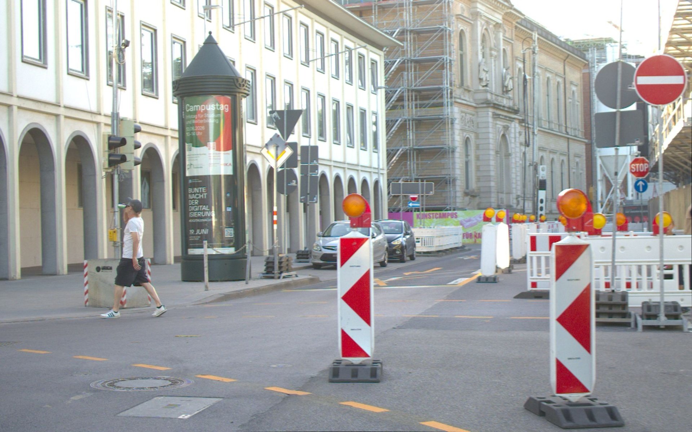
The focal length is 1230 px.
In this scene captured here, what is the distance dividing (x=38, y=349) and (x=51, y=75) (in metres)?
18.8

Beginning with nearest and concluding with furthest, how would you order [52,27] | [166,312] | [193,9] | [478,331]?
[478,331], [166,312], [52,27], [193,9]

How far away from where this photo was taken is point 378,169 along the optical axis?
217 feet

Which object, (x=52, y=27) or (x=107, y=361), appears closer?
(x=107, y=361)

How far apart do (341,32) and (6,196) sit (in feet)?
109

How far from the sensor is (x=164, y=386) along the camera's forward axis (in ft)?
33.4

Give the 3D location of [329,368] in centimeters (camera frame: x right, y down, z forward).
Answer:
(-13, 138, 1094)

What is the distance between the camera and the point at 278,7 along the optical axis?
50702 millimetres

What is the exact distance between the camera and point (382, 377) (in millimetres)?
10208

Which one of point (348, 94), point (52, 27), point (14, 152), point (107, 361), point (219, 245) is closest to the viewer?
point (107, 361)

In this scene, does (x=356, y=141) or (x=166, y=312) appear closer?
(x=166, y=312)

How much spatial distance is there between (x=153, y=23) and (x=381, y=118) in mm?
30545

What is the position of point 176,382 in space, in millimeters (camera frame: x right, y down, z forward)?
(-1413, 1437, 10423)

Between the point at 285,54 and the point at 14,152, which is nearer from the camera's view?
the point at 14,152

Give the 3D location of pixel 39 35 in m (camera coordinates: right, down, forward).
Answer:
(-7.67, -4.41, 31.10)

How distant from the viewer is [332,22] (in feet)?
191

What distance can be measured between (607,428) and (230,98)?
64.4ft

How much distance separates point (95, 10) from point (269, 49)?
52.9ft

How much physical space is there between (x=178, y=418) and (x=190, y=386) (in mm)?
1585

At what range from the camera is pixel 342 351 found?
12431 mm

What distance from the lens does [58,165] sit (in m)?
31.3

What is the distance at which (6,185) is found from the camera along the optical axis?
28.8 metres

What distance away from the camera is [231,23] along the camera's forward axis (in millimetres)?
44565
